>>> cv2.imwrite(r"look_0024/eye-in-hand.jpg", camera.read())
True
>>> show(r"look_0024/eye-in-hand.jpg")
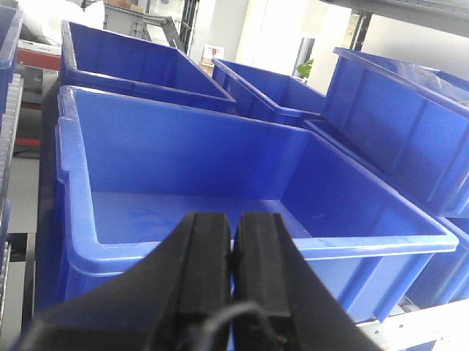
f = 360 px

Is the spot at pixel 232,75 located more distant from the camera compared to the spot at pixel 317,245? Yes.
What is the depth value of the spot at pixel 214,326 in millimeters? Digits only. 62
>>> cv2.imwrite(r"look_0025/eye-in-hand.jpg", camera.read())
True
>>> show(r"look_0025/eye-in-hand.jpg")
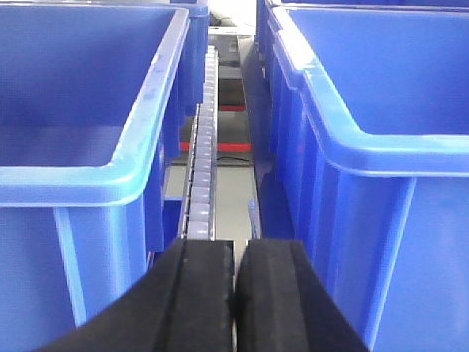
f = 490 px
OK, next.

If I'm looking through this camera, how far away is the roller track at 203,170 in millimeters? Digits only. 617
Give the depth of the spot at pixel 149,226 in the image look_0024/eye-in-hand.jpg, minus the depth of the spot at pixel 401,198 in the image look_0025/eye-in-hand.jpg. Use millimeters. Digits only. 286
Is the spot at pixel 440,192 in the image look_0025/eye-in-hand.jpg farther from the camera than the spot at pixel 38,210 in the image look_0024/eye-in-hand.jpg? No.
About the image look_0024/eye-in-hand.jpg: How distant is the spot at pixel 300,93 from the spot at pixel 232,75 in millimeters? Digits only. 274
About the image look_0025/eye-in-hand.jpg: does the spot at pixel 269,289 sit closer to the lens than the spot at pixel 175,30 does Yes.
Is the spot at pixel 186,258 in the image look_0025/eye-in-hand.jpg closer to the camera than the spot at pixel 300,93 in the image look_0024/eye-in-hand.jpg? Yes.
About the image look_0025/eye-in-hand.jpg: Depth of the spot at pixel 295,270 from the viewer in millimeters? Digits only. 99
